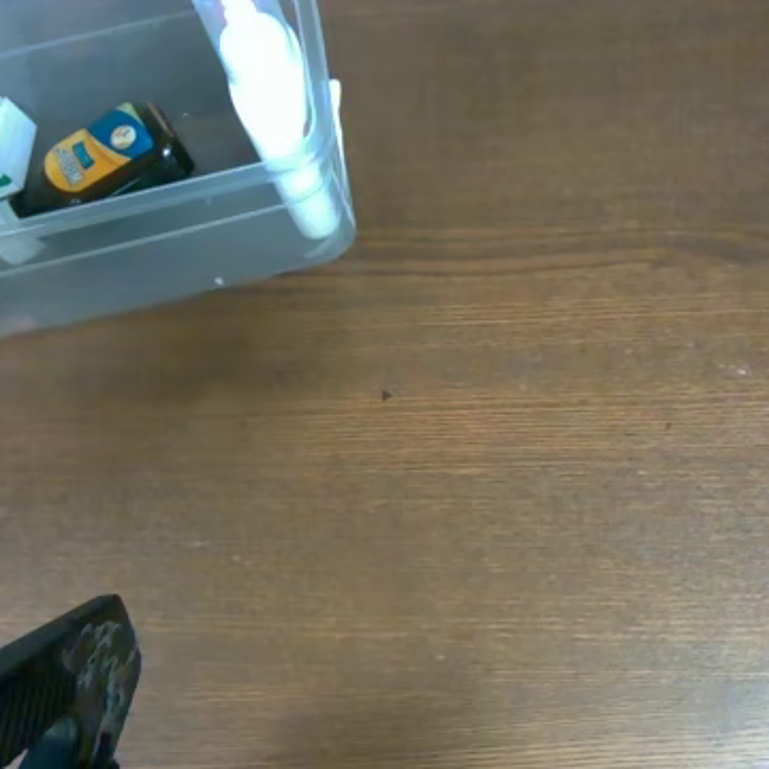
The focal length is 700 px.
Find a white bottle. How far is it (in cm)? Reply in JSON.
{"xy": [255, 43], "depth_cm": 26.7}
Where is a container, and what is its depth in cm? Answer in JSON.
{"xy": [169, 242], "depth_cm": 31.5}
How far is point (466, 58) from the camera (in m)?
0.41
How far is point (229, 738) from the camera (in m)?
0.31
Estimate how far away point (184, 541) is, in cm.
33.9
